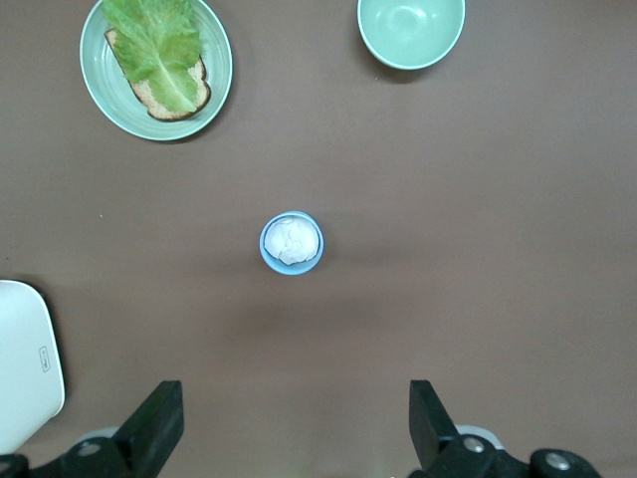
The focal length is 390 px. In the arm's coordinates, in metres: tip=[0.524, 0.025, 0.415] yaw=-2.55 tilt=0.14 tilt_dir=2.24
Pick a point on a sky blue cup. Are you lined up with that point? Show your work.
Sky blue cup: pixel (295, 269)
Where the gripper would land: (310, 230)
Gap right in the picture: about -0.020 m
Gap up in the picture: about -0.047 m
Picture right, in the arm's axes = (cos(yaw), sin(yaw)) = (cos(-2.55), sin(-2.55)) = (-0.830, -0.558)
Picture up, in the arm's axes = (-sin(yaw), cos(yaw)) = (0.558, -0.830)
Move = gap right * picture right + gap up * picture up = -0.020 * (-0.830, -0.558) + (-0.047) * (0.558, -0.830) = (-0.010, 0.050) m
New position = tip + move = (0.524, 0.025) + (-0.010, 0.050) = (0.514, 0.075) m
Distance to move = sqrt((-0.010)^2 + 0.050^2) = 0.051 m
Lined up (within 0.02 m)? 0.051 >= 0.02, so no
